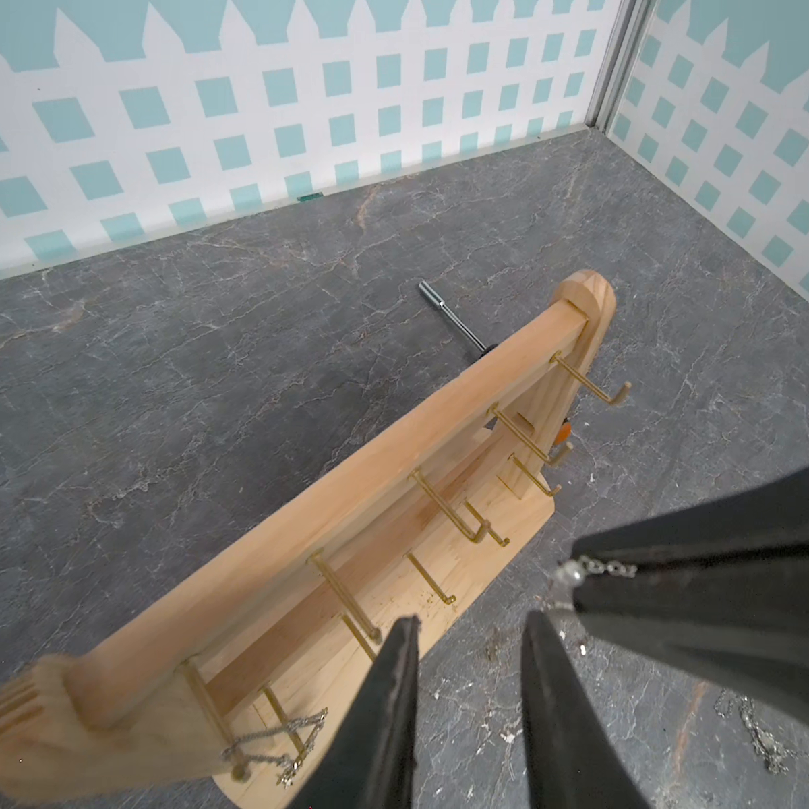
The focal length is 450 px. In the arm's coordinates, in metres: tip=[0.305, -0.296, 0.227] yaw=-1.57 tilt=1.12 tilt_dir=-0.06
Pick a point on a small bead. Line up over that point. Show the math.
Small bead: pixel (569, 576)
Spot straight below the gripper: (427, 716)
Gap right in the picture ≈ 0.018 m
Gap up in the picture ≈ 0.009 m
Picture right, in the arm's axes = (cos(yaw), sin(yaw)) = (cos(-1.57), sin(-1.57)) = (0.001, -1.000)
Picture up, in the arm's axes = (-sin(yaw), cos(yaw)) = (1.000, 0.001)
Move = gap right × picture right + gap up × picture up = 0.018 × (0.001, -1.000) + 0.009 × (1.000, 0.001) = (0.009, -0.018) m
Goal = tip + move = (0.305, -0.296) + (0.009, -0.018) = (0.314, -0.314) m
Length of the move = √(0.009² + (-0.018)²) = 0.02012 m
Lined up to begin with (within 0.02 m)? 0.02012 ≥ 0.02, so no
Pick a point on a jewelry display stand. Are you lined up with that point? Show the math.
Jewelry display stand: pixel (377, 462)
Spot straight below the gripper: (427, 716)
Gap right in the picture ≈ -0.027 m
Gap up in the picture ≈ 0.057 m
Picture right, in the arm's axes = (cos(yaw), sin(yaw)) = (cos(-1.57), sin(-1.57)) = (0.001, -1.000)
Picture up, in the arm's axes = (-sin(yaw), cos(yaw)) = (1.000, 0.001)
Move = gap right × picture right + gap up × picture up = -0.027 × (0.001, -1.000) + 0.057 × (1.000, 0.001) = (0.057, 0.027) m
Goal = tip + move = (0.305, -0.296) + (0.057, 0.027) = (0.362, -0.269) m
Length of the move = √(0.057² + 0.027²) = 0.063 m
Lined up (within 0.02 m)? 0.063 ≥ 0.02, so no
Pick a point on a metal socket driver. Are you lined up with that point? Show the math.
Metal socket driver: pixel (452, 317)
Spot straight below the gripper: (427, 716)
Gap right in the picture ≈ 0.008 m
Gap up in the picture ≈ 0.296 m
Picture right, in the arm's axes = (cos(yaw), sin(yaw)) = (cos(-1.57), sin(-1.57)) = (0.001, -1.000)
Picture up, in the arm's axes = (-sin(yaw), cos(yaw)) = (1.000, 0.001)
Move = gap right × picture right + gap up × picture up = 0.008 × (0.001, -1.000) + 0.296 × (1.000, 0.001) = (0.296, -0.008) m
Goal = tip + move = (0.305, -0.296) + (0.296, -0.008) = (0.601, -0.304) m
Length of the move = √(0.296² + (-0.008)²) = 0.296 m
Lined up (within 0.02 m)? 0.296 ≥ 0.02, so no
